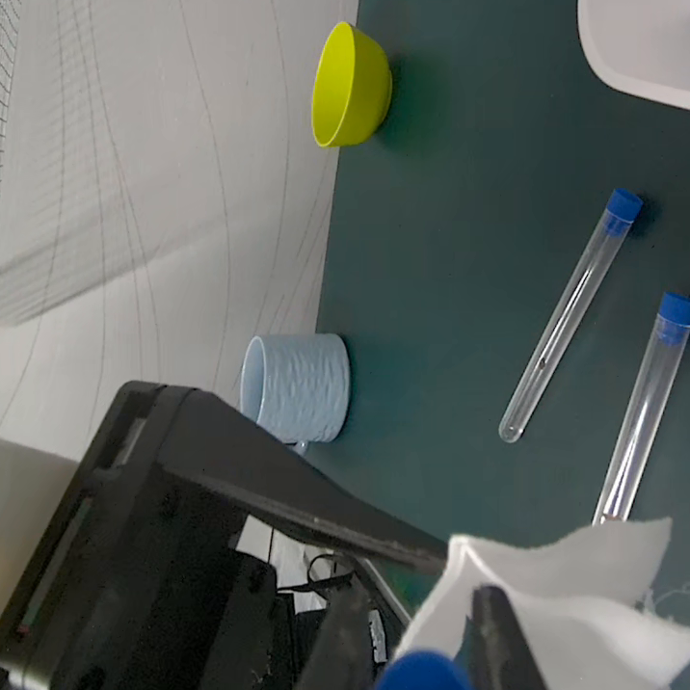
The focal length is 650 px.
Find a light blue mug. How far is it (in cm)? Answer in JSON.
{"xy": [297, 368], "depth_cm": 60.9}
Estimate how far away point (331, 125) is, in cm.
64.4
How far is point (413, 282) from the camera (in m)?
0.535
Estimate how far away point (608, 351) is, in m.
0.337
